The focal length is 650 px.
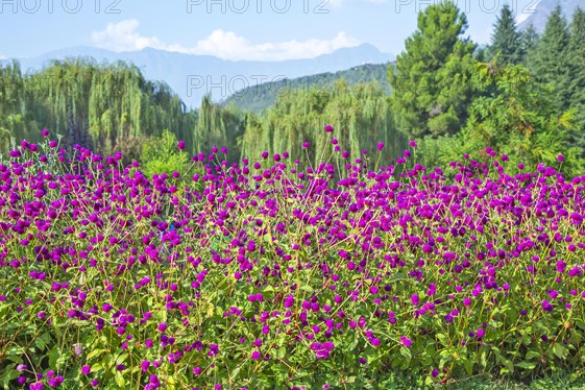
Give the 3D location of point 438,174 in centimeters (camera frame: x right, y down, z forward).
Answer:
(119, -17, 531)

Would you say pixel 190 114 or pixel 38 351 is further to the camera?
pixel 190 114

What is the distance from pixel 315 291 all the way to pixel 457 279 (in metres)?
1.03

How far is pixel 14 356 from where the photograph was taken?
12.0 ft

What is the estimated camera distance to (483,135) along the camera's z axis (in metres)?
14.4

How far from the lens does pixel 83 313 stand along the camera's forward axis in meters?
3.46

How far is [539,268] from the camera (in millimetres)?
4378

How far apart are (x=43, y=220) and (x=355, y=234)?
1979 millimetres

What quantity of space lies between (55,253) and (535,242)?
3.03 metres

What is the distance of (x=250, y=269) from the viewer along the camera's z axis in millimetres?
3760

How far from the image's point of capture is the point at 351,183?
393cm

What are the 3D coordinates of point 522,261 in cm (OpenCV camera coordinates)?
(155, 44, 437)

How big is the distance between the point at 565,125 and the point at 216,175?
14357 mm

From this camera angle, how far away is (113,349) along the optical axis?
371 cm

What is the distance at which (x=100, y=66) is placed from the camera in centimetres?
1647

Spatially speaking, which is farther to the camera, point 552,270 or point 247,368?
point 552,270

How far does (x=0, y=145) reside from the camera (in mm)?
12676

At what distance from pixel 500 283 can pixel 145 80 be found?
45.8 feet

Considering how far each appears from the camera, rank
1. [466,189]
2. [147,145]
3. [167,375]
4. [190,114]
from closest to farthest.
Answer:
[167,375]
[466,189]
[147,145]
[190,114]

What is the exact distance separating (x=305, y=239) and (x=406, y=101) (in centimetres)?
2973

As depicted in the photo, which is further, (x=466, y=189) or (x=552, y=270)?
(x=466, y=189)

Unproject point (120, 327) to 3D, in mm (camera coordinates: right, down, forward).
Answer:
(-868, 671, 3267)

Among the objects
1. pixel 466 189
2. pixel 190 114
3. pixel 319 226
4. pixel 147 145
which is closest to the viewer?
pixel 319 226
